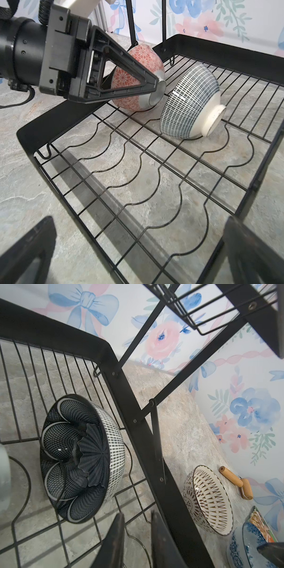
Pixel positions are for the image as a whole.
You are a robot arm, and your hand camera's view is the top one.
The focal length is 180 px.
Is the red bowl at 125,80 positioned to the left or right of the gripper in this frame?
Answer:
left
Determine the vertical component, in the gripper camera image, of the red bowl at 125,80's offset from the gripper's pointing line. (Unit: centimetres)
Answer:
up by 2
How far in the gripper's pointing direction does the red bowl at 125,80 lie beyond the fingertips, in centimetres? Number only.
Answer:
22
